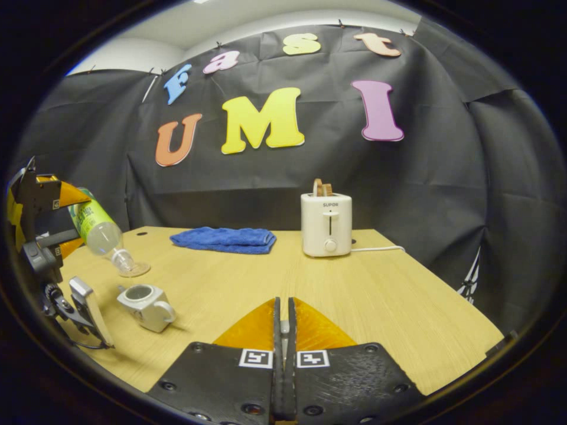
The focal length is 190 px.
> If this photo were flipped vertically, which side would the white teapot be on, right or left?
left
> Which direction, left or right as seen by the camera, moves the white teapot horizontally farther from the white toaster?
left
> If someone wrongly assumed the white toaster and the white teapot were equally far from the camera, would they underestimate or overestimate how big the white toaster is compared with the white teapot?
underestimate
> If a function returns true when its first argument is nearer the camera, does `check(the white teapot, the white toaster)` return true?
yes
